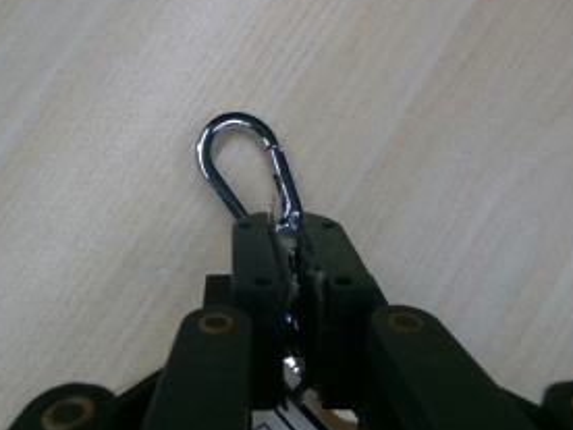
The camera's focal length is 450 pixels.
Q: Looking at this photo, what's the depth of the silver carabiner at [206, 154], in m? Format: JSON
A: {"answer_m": 0.115}
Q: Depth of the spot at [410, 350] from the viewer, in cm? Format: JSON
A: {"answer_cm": 6.5}
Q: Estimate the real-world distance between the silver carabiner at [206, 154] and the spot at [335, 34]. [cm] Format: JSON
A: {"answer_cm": 4.8}
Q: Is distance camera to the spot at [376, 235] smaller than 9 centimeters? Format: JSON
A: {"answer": false}
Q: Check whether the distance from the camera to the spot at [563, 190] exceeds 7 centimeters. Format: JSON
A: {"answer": true}
